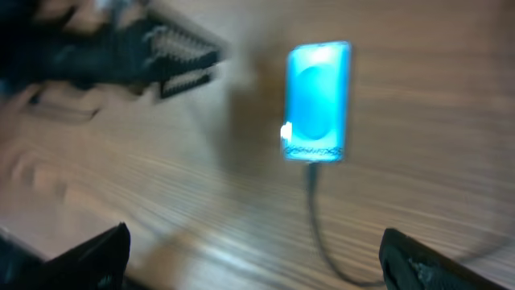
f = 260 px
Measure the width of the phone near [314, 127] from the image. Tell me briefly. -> From the image, the width of the phone near [314, 127] is estimated at 7.8 centimeters.
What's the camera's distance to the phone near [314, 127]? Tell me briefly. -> Looking through the camera, the phone near [314, 127] is about 33.1 centimeters away.
